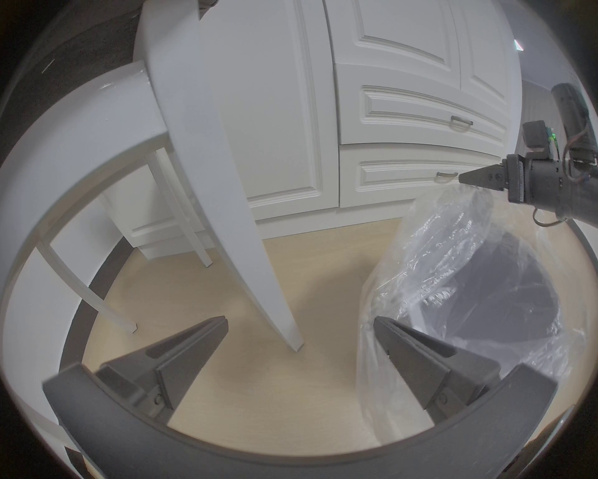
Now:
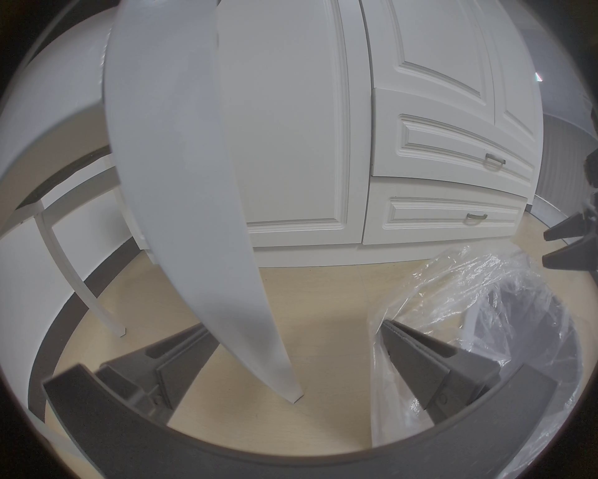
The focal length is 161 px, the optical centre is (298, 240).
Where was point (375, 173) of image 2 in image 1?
[343, 142]
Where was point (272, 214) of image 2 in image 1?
[254, 191]
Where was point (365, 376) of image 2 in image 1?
[355, 320]
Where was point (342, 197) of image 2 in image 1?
[316, 166]
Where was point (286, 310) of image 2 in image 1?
[279, 274]
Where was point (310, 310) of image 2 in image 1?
[300, 271]
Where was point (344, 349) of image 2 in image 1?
[334, 299]
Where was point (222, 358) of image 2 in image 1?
[230, 326]
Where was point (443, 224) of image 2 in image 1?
[414, 183]
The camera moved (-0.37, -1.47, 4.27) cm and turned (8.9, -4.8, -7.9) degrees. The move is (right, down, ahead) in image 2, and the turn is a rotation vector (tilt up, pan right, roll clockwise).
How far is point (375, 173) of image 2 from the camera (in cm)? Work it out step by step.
Same point in image 1: (343, 142)
Lens distortion: too large to triangulate
Estimated depth ≈ 31.0 cm
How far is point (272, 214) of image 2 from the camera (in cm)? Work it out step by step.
Same point in image 1: (254, 191)
Lens distortion: small
Without the rotation = (254, 191) rotated by (-8.9, 4.8, 7.9) degrees = (275, 214)
Disparity in x = 275 − 272 = 3 px, too small to triangulate
Estimated depth ≈ 38.7 cm
